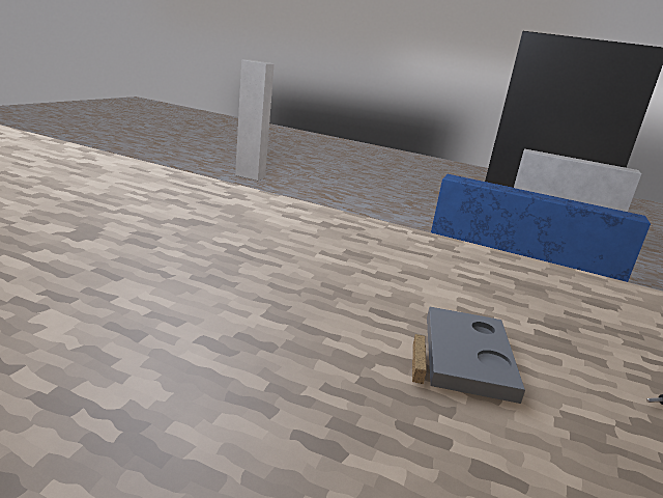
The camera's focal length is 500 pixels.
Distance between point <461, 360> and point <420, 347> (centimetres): 4
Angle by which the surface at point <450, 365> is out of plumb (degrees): 90
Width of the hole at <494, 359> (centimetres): 3
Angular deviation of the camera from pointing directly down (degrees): 68
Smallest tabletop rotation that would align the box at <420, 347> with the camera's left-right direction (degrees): 81
